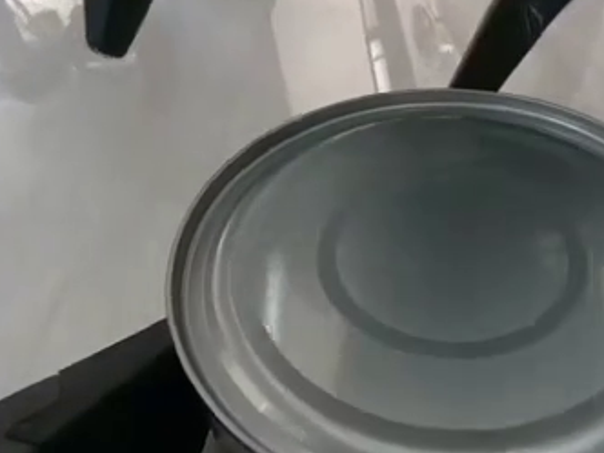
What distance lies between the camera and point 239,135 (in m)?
0.178

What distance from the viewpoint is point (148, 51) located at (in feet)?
0.709

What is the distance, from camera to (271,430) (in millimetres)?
75

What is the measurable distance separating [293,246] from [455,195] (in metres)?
0.027

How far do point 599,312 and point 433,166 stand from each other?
36 mm

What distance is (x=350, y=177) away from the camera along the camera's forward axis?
0.099 m

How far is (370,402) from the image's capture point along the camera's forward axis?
0.076 meters

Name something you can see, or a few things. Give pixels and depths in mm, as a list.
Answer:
- silver tin (461, 299): 83 mm

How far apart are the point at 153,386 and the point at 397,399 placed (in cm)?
3.3

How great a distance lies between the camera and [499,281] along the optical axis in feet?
0.275

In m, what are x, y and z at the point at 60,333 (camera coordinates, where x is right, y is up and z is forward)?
(-0.049, -0.022, 0.131)

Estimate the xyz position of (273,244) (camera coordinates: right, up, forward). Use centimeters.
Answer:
(-0.4, -0.3, 9.3)

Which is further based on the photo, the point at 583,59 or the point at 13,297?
the point at 583,59

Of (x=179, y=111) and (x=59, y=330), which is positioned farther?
(x=179, y=111)

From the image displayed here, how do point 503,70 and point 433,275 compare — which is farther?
point 503,70

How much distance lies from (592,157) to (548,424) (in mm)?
46

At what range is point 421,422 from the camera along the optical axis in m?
0.073

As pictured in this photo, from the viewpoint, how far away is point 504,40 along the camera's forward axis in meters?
0.106
